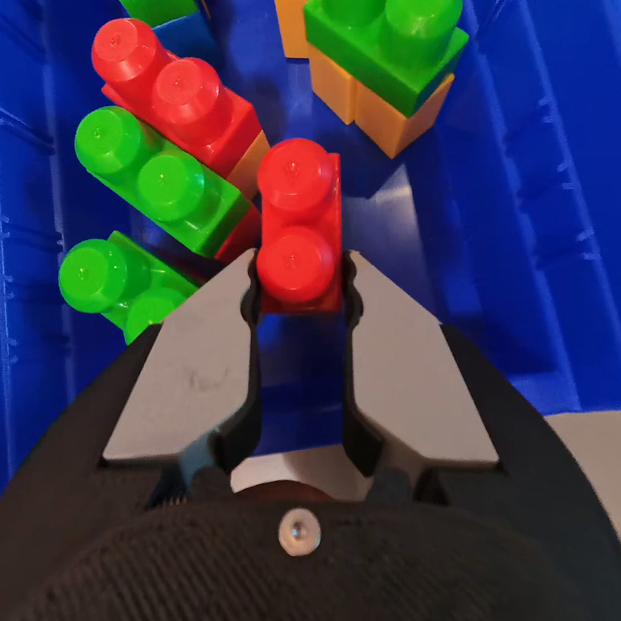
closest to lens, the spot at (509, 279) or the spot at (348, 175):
the spot at (509, 279)
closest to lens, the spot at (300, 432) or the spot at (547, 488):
the spot at (547, 488)
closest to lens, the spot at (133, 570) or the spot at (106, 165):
the spot at (133, 570)
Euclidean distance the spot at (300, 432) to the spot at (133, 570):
0.10m
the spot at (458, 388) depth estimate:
0.08m
